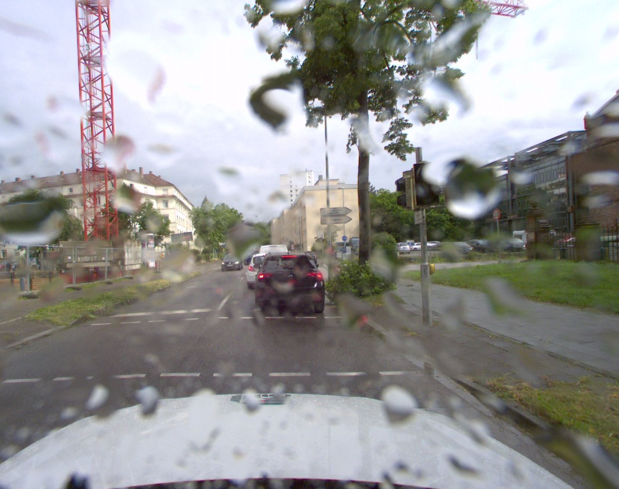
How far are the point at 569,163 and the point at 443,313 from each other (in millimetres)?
65665

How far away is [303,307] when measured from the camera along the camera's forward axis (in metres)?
9.07

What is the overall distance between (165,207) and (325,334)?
73803mm

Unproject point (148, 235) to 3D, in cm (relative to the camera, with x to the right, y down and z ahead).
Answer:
(-1734, -95, 3741)

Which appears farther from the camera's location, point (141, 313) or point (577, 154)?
point (577, 154)

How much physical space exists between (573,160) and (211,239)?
5690 centimetres

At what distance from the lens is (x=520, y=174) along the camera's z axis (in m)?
72.2

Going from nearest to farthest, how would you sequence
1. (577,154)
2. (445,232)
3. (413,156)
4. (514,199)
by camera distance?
1. (413,156)
2. (577,154)
3. (514,199)
4. (445,232)

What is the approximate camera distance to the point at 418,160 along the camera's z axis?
7.17 m

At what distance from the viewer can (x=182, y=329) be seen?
23.5 ft

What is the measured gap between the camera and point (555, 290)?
32.5 feet

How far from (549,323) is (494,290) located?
4412 mm

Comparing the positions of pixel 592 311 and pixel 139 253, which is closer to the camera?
pixel 592 311

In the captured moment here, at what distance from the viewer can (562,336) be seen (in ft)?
19.6

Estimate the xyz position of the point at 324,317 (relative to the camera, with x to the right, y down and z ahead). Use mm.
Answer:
(280, 1714, 8865)

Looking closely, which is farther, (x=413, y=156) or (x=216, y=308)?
(x=216, y=308)

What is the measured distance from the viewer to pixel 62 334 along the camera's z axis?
7238 millimetres

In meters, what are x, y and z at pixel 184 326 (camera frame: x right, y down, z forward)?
(-2.68, 1.72, 7.47)

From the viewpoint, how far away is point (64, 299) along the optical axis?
11.8 meters

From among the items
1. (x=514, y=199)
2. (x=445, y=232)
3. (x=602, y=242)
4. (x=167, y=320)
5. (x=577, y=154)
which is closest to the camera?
(x=167, y=320)

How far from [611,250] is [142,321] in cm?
2028

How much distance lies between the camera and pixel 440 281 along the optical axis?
47.6 ft

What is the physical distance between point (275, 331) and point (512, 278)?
836 centimetres
